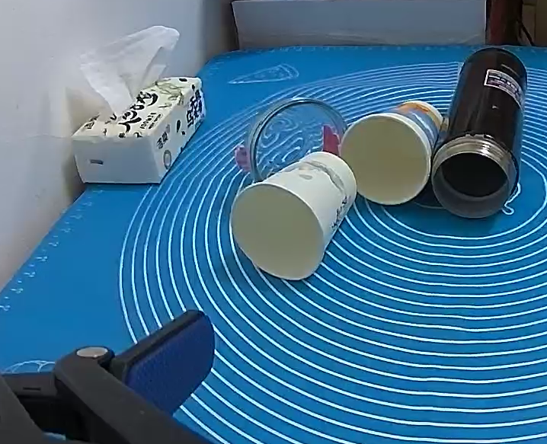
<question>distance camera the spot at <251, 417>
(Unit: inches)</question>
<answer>around 11.7 inches</answer>
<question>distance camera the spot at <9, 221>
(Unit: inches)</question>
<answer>around 17.8 inches</answer>
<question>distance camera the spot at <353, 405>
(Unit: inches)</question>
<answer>around 11.5 inches</answer>
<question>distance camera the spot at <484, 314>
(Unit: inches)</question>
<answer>around 12.7 inches</answer>
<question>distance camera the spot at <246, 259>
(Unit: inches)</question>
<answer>around 16.0 inches</answer>
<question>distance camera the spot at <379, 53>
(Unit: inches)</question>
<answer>around 27.6 inches</answer>
